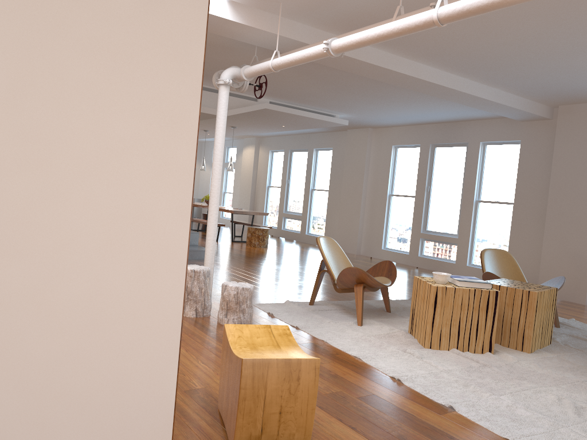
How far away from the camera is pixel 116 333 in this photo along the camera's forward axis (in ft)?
4.31

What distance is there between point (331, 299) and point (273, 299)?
2.28 feet

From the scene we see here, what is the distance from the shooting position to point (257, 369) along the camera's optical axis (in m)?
2.12

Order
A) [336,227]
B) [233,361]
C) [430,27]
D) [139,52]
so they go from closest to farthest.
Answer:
1. [139,52]
2. [233,361]
3. [430,27]
4. [336,227]

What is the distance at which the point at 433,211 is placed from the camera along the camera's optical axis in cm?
949

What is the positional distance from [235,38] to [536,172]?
205 inches

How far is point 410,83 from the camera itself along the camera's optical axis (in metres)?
6.22

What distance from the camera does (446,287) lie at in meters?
4.01

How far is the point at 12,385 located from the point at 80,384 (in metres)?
0.15

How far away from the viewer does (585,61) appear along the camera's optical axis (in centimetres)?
528

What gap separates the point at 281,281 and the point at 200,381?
3.72 metres

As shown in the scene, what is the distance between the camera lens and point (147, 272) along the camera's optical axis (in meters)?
1.34

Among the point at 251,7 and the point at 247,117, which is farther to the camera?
the point at 247,117

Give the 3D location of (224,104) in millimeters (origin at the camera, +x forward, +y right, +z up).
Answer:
(4830, -651, 1098)

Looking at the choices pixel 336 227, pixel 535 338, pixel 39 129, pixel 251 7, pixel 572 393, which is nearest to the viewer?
pixel 39 129

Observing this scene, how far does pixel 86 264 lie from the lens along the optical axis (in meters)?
1.25

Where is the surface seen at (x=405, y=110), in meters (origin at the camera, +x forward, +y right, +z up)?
(8.41, 1.85, 1.82)

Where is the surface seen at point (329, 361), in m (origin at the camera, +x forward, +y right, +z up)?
(3.52, 0.25, -0.98)

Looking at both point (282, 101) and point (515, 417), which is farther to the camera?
point (282, 101)

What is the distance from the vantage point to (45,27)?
3.79 feet

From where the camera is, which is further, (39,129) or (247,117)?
(247,117)

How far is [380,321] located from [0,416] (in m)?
4.00

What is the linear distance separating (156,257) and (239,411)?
1038mm
